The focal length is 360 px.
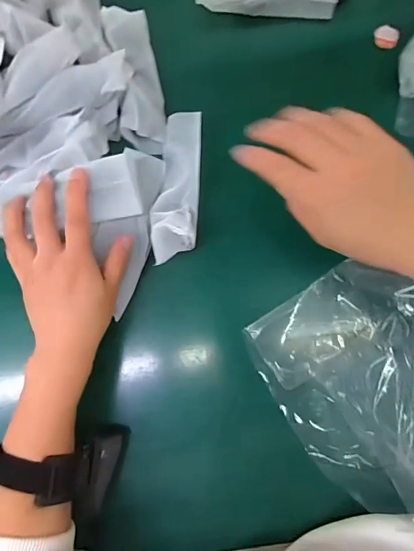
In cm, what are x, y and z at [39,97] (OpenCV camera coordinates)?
(-15.1, -16.2, 32.8)

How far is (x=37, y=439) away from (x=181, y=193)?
0.24 m

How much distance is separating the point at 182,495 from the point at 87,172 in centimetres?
34.4

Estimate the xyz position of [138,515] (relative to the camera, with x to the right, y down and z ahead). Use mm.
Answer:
(-72, 251, 365)

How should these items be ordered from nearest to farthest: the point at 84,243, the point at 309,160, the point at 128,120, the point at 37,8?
the point at 309,160
the point at 84,243
the point at 128,120
the point at 37,8

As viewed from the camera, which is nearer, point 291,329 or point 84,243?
point 84,243

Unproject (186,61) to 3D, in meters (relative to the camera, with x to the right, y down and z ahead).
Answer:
(-0.023, -0.244, 0.417)

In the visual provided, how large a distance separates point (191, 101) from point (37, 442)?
0.39 m

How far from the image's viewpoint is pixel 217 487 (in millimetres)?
388

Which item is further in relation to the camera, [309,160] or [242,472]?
[242,472]

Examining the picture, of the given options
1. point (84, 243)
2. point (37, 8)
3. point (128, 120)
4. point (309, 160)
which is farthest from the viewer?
point (37, 8)

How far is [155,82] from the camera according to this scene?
364 mm

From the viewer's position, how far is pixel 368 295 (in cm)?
34.6

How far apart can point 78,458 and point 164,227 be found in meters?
0.21

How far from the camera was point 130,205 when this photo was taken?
31.2 cm

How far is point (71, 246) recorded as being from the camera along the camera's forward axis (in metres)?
0.30

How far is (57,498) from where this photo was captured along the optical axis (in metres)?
0.27

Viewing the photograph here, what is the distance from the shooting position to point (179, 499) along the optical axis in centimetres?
38.1

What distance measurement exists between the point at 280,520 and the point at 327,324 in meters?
0.21

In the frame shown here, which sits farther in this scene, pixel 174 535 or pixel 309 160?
pixel 174 535

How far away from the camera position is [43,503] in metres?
0.26

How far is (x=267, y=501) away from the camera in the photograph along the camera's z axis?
1.232 ft
